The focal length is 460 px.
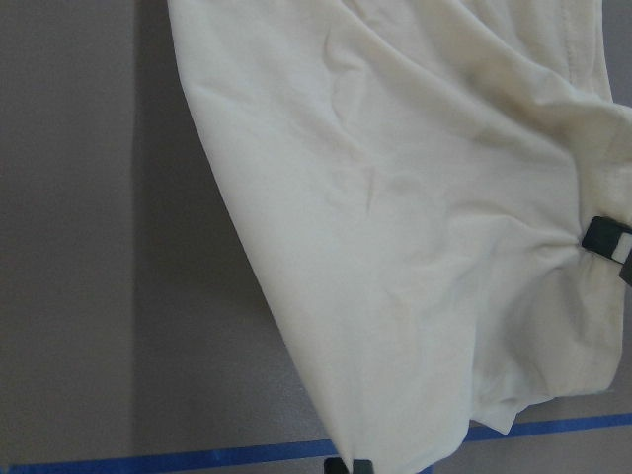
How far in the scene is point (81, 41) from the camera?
0.723 feet

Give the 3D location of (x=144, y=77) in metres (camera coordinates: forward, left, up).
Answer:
(0.233, 0.087, 0.082)

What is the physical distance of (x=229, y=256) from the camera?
0.259 m

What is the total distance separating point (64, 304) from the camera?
229mm

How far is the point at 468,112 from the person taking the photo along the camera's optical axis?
296mm

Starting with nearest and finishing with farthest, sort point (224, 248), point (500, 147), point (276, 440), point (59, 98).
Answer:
point (59, 98) → point (224, 248) → point (276, 440) → point (500, 147)

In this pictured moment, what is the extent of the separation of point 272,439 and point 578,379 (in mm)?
216

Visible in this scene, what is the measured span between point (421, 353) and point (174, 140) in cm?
17.4

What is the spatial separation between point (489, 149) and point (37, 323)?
284 mm

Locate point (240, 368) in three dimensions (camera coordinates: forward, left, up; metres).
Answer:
(0.268, 0.044, -0.075)

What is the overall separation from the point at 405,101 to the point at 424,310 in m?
0.127

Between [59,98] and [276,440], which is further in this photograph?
[276,440]

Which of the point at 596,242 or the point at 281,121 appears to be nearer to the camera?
the point at 281,121

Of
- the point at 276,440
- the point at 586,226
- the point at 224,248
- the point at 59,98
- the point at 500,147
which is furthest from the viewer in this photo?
the point at 586,226

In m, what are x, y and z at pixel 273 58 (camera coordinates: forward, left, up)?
(0.242, 0.023, 0.095)

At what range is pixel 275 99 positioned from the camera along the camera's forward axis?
240mm

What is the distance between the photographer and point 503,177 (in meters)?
0.311

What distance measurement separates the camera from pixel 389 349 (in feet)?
0.764

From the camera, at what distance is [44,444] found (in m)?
0.231

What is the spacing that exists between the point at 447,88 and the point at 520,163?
3.03 inches

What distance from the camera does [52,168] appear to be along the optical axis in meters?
0.221

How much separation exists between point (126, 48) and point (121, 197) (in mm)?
74

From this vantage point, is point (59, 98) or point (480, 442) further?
point (480, 442)
